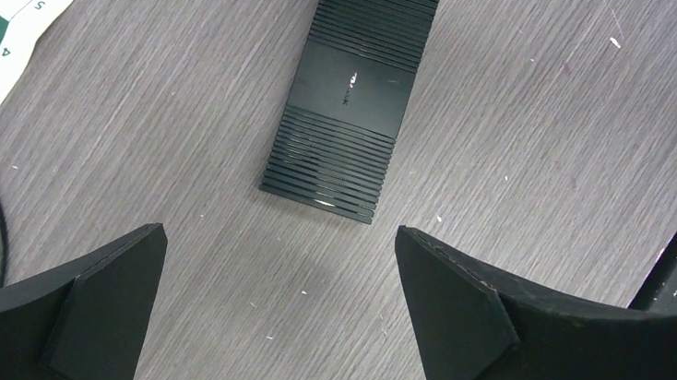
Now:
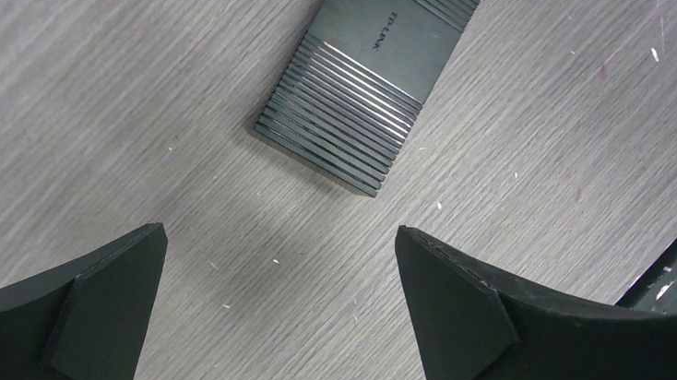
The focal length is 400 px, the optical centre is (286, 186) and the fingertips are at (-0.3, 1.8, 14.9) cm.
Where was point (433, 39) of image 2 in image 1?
[391, 84]
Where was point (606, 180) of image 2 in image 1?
[599, 164]
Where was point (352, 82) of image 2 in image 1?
[331, 135]
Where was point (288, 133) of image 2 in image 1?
[287, 186]
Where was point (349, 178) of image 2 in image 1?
[347, 212]
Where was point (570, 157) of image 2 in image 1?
[556, 151]
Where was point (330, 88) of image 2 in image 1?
[314, 144]
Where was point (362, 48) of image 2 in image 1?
[333, 106]
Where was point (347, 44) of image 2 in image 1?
[321, 106]
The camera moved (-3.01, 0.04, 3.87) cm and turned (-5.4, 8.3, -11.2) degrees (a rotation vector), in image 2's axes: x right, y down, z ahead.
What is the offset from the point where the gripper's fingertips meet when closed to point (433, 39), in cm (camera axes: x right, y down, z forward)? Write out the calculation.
In image 1: (391, 84)
Lens distortion: small
Corrected for the turn = (391, 84) rotated by (5.4, -8.3, 11.2) degrees = (354, 64)
Parallax in x = 354 - 433 = -79 px
Pixels from centre = 354 - 286 = 68 px
Depth = (focal length * move right - pixels from centre * move ahead) / parallax = (400 * (-3.01) - 68 * 3.87) / (-79) = (-1204 - 263.16) / (-79) = -1467.16 / (-79) = 18.6 cm
Right of the camera = (x - centre x) * depth / focal length = (433 - 286) * 18.6 / 400 = 6.8 cm
Down from the camera = (y - centre y) * depth / focal length = (39 - 186) * 18.6 / 400 = -6.8 cm
From the fingertips = (right, down, depth) - fingertips = (6.8, -6.8, 18.6) - (-0.3, 1.8, 14.9) = (7.1, -8.6, 3.7) cm
Is that point where the fingertips would close? no
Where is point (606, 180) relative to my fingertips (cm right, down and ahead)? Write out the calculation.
In image 1: (599, 164)
Lens distortion: small
Corrected for the turn = (599, 164) rotated by (5.4, -8.3, 11.2) degrees = (517, 181)
Parallax in x = 517 - 606 = -89 px
Pixels from centre = 517 - 286 = 231 px
Depth = (focal length * move right - pixels from centre * move ahead) / parallax = (400 * (-3.01) - 231 * 3.87) / (-89) = (-1204 - 893.97) / (-89) = -2097.97 / (-89) = 23.6 cm
Right of the camera ≈ 19.2 cm
Down from the camera ≈ -0.3 cm
From the fingertips = (right, down, depth) - fingertips = (19.2, -0.3, 23.6) - (-0.3, 1.8, 14.9) = (19.5, -2.1, 8.7) cm
Is that point where the fingertips would close? no
